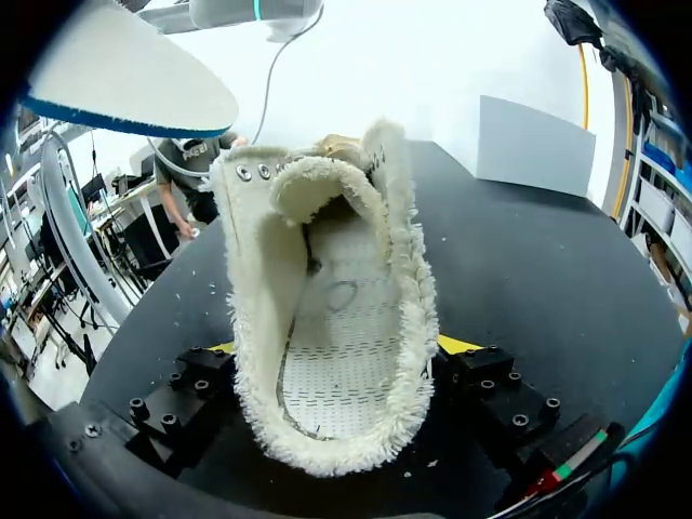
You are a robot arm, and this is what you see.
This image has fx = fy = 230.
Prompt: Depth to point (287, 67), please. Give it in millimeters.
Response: 792 millimeters

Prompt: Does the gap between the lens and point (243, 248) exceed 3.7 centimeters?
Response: yes

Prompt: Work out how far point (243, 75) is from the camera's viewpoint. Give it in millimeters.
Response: 808 millimeters

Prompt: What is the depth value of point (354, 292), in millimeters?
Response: 132 millimeters

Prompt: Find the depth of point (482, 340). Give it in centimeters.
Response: 10.8 centimeters

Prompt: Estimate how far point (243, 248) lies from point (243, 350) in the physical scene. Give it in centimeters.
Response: 4.3 centimeters

